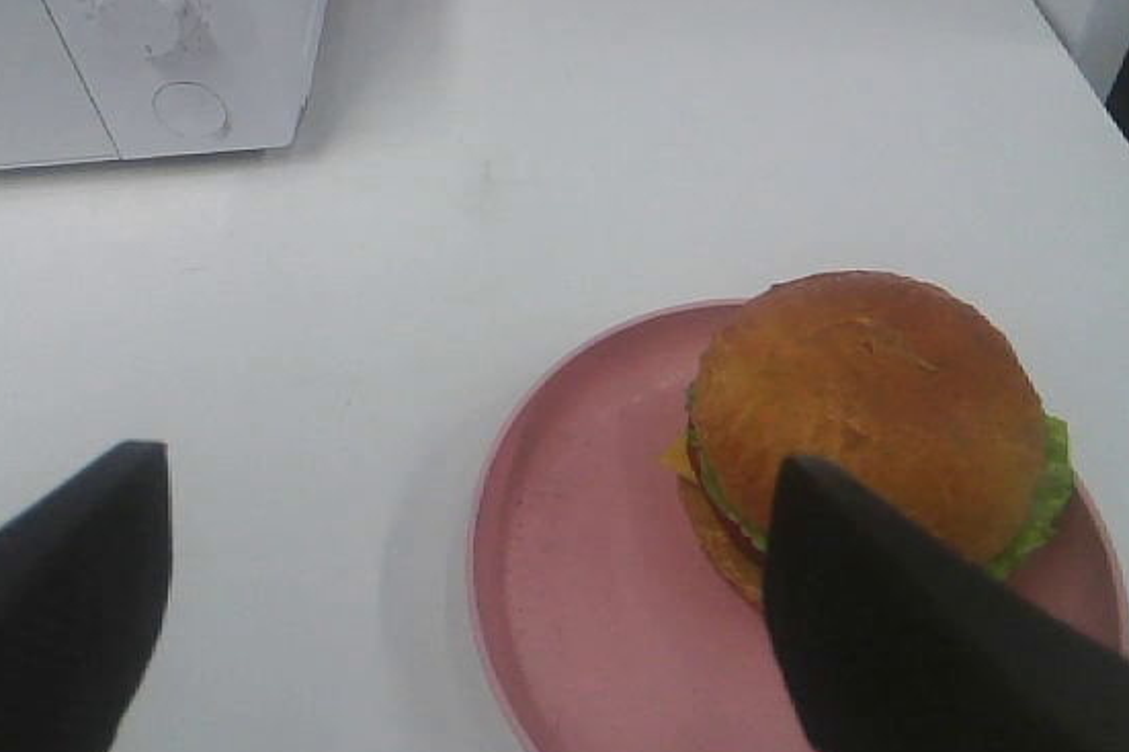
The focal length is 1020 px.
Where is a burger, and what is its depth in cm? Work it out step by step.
Position in the image: (859, 406)
Opposite edges: (668, 453), (1045, 412)
Size in the image = sqrt((1045 - 668)**2 + (453 - 412)**2) = 379 px
Real size ~ 11.6 cm
Depth = focal length * real size / size in the image = 1020 * 11.6 / 379 = 31.2 cm
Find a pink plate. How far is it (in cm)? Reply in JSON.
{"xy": [570, 597], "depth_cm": 35.6}
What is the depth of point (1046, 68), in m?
0.53
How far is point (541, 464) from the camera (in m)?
0.39
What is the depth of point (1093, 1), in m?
0.53
